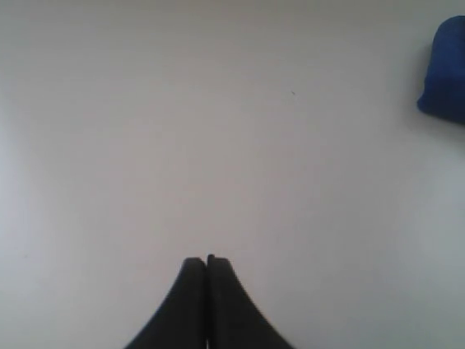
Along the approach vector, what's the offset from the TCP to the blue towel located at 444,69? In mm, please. 241
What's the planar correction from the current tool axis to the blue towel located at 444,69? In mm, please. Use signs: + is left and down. (-197, -39)
